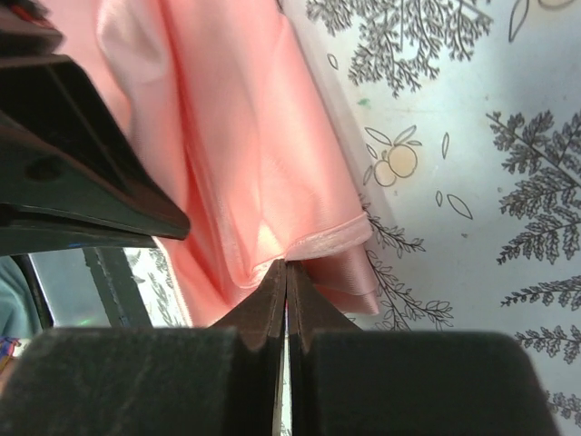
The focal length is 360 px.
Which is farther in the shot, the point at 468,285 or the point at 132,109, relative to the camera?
the point at 132,109

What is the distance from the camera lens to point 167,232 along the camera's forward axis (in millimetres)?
147

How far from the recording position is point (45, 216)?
10.5 cm

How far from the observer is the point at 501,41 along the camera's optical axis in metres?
0.086

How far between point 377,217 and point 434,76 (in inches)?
1.86

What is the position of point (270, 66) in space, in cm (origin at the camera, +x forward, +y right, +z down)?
(12.8, -0.8, -5.6)

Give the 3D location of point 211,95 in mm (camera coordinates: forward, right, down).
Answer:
(151, -33, -54)

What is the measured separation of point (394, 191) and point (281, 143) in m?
0.045

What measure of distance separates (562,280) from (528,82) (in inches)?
1.98

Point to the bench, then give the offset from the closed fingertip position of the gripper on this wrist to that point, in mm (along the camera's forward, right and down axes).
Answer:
[472, 136], offset (-53, 51, -42)

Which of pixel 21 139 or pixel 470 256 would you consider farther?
pixel 470 256

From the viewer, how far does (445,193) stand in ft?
0.345

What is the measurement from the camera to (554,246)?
0.090m

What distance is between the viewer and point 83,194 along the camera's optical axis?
104 millimetres

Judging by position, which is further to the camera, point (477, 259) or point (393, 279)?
point (393, 279)

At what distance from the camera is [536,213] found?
0.296ft

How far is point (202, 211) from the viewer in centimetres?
16.9
